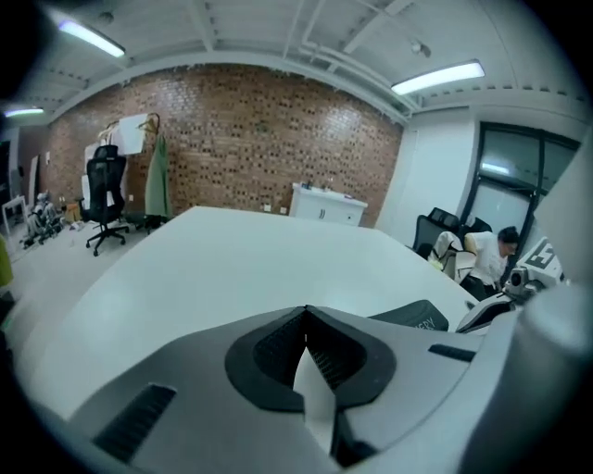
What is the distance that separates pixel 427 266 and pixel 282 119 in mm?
2173

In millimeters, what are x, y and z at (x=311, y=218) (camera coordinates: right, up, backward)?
(110, 231, -1792)

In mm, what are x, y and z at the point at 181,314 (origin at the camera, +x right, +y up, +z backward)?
(-139, -88, -118)

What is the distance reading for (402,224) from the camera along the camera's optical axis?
208.1 cm

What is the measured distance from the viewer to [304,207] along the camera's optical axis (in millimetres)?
1699

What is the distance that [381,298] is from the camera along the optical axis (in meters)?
0.217

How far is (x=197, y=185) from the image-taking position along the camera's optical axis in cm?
164.5

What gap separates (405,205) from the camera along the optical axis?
203.8cm

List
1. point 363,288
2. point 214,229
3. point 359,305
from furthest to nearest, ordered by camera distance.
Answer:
point 214,229 > point 363,288 > point 359,305

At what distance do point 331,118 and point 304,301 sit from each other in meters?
2.394

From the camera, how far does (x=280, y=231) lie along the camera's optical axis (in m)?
0.377

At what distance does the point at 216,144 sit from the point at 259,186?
2.747 feet

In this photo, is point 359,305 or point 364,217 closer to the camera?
point 359,305

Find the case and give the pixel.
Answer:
(416, 315)

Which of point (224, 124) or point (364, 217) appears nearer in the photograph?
point (224, 124)

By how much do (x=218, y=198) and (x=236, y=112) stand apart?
1215mm

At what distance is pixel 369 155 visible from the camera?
2.049 meters

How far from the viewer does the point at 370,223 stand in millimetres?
2634
